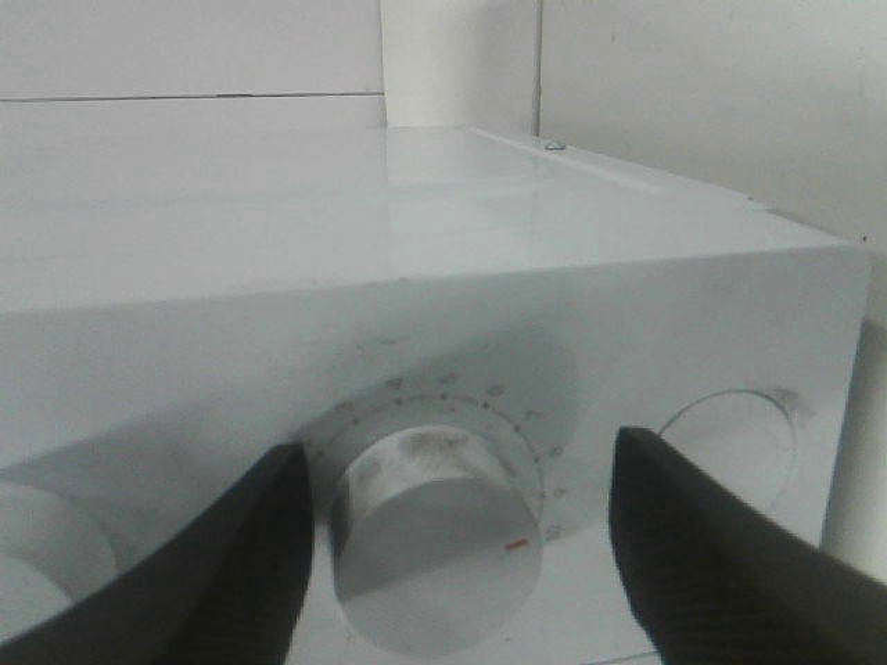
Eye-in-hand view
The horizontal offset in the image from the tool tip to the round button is 5.6 centimeters to the right.
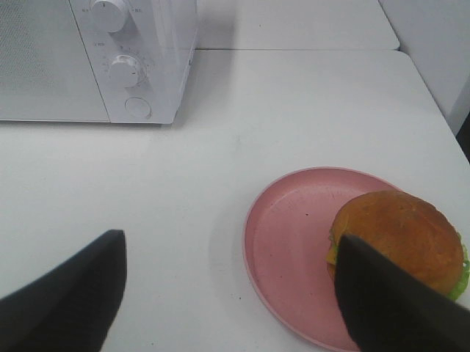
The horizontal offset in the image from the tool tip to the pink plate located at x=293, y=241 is 6.9 centimeters to the right.
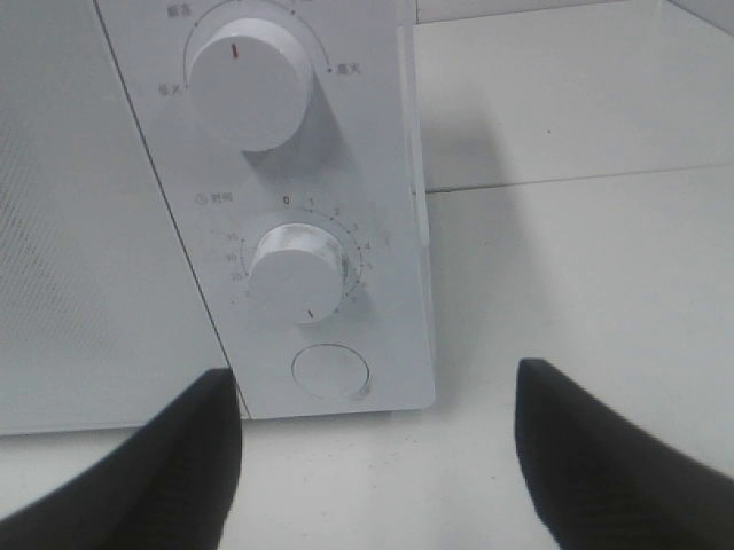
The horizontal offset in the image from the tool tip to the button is 1.4 centimeters to the left.
